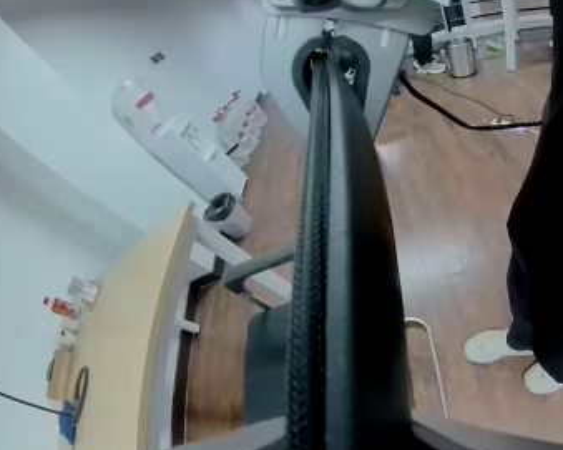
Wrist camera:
the depth at the surface at x=437, y=92 in meters? 1.75
Can you measure the surface at x=523, y=103 to the surface at x=201, y=206 in meters? 2.49
Depth to the surface at x=523, y=103, please. (in meters) 1.17
